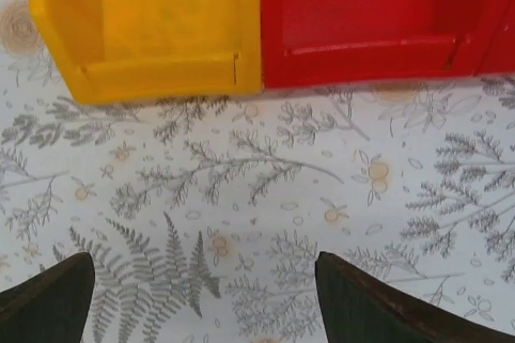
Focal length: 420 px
The glossy red bin at (350,13) - right of the hand or not?
[A] Yes
[B] No
[A] Yes
The yellow bin at (137,24) - right of the hand or not?
[A] No
[B] Yes
[A] No
